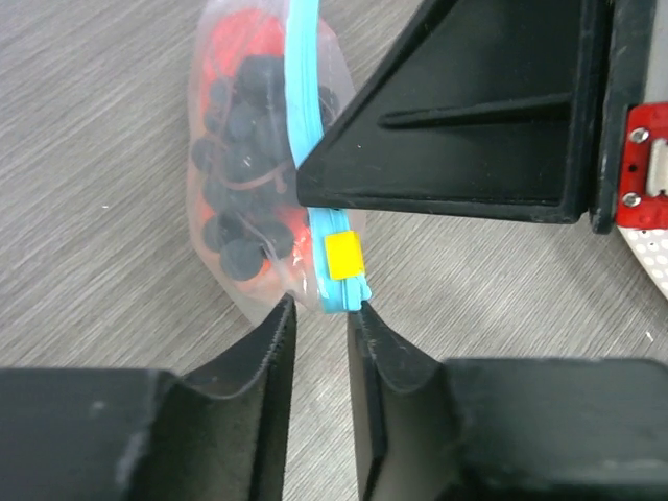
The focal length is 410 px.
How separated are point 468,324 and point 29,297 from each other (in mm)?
283

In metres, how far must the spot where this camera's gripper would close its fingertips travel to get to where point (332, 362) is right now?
0.13

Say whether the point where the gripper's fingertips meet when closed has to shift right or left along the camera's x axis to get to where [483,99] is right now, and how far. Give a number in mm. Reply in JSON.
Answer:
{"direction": "right", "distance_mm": 38}

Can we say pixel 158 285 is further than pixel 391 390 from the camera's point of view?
Yes

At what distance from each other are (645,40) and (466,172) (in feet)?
0.14

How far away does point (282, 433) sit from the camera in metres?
0.11

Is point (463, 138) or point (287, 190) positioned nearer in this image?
point (463, 138)

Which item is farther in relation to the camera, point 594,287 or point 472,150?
point 594,287

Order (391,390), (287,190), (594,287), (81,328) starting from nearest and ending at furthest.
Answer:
(391,390), (287,190), (81,328), (594,287)

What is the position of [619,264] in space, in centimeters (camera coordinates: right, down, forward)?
(22.5, 0.9, 32.0)

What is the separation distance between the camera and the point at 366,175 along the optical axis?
115mm

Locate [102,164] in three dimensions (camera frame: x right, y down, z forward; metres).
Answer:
(-0.154, -0.058, 0.269)

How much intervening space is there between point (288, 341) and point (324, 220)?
0.04m

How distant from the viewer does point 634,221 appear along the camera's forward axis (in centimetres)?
6.7

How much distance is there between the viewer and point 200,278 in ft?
0.87

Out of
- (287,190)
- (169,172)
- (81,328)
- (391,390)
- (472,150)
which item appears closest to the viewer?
(391,390)

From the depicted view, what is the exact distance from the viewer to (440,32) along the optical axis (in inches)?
3.88

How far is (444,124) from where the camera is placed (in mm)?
100

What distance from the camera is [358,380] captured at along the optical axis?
10.9 centimetres

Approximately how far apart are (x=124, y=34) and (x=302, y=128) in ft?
0.79

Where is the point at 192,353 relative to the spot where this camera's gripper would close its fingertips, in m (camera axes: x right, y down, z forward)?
(-0.085, 0.044, 0.105)

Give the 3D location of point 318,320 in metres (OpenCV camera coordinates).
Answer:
(-0.011, 0.045, 0.272)

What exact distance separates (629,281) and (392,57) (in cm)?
31.5

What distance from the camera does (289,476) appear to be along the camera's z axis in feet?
0.82

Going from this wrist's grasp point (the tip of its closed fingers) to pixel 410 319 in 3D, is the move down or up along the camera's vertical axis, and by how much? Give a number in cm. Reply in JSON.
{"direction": "down", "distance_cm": 2.8}

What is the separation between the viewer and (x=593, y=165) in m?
0.07

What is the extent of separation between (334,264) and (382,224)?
176 mm
